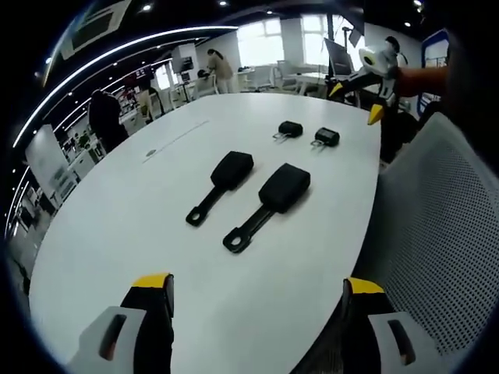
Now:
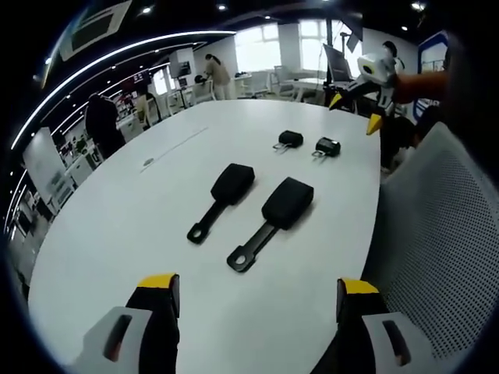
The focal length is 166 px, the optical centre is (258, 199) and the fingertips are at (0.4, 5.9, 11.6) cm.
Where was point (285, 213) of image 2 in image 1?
[282, 198]
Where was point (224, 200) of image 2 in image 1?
[223, 185]
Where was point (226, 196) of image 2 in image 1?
[225, 182]
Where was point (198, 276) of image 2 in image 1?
[195, 258]
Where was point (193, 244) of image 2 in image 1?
[191, 226]
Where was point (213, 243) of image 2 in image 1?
[210, 225]
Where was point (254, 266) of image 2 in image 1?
[250, 247]
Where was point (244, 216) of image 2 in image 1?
[241, 200]
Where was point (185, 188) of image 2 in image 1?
[185, 176]
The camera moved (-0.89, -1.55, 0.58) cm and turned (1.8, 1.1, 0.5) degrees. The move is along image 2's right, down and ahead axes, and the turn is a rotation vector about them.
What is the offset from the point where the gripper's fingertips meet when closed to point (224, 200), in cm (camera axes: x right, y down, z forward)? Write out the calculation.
Same point in image 1: (223, 185)
Lens distortion: small
With the camera's turn undone = (223, 185) rotated by (-1.8, -1.1, -0.5) degrees = (220, 191)
Parallax in y = 191 − 200 = -9 px, too small to triangulate
Depth ≈ 26.2 cm
Right of the camera = (x − centre x) × depth / focal length = (224 − 258) × 26.2 / 166 = -5.4 cm
Down from the camera = (y − centre y) × depth / focal length = (200 − 199) × 26.2 / 166 = 0.2 cm
From the fingertips = (right, down, depth) − fingertips = (-5.4, 0.2, 26.2) − (0.4, 5.9, 11.6) = (-5.8, -5.7, 14.6) cm
Between the fingers? no
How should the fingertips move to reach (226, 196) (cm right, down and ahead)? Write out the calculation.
Same point in image 1: (225, 182)
Lens distortion: small
With the camera's turn undone = (225, 182) rotated by (-1.8, -1.1, -0.5) degrees = (222, 187)
Parallax in y = 187 − 196 = -9 px, too small to triangulate
Depth ≈ 26.0 cm
Right of the camera = (x − centre x) × depth / focal length = (226 − 258) × 26.0 / 166 = -5.0 cm
Down from the camera = (y − centre y) × depth / focal length = (196 − 199) × 26.0 / 166 = -0.5 cm
From the fingertips = (right, down, depth) − fingertips = (-5.0, -0.5, 26.0) − (0.4, 5.9, 11.6) = (-5.4, -6.4, 14.4) cm
Between the fingers? no
